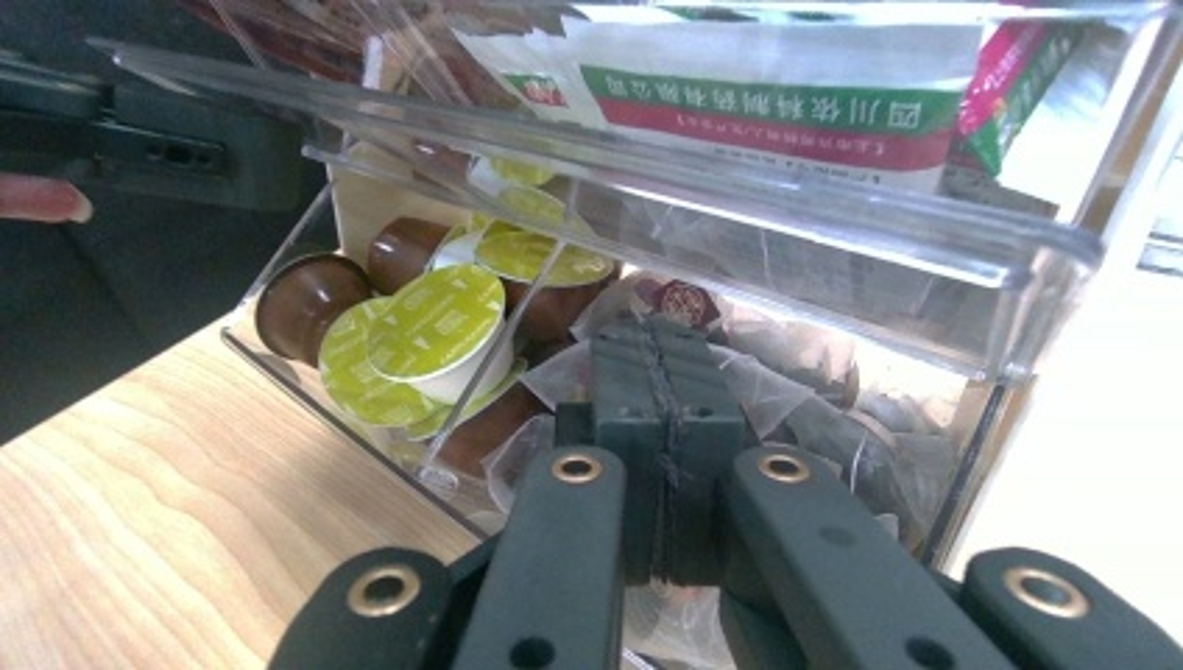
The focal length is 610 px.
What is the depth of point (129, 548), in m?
0.269
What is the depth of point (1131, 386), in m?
0.270
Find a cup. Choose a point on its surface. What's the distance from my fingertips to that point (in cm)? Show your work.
Where the fingertips would meet: at (638, 369), depth ≈ 11.2 cm
Cup: at (319, 286), depth ≈ 25.6 cm
Forward = object depth − fingertip depth = 25.6 − 11.2 = 14.4 cm
Right of the fingertips ≈ -12.3 cm
Down from the fingertips ≈ -2.7 cm
Distance = √(forward² + right² + down²) = √(14.4² + (-12.3)² + (-2.7)²) = 19.1 cm
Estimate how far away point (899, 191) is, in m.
0.090
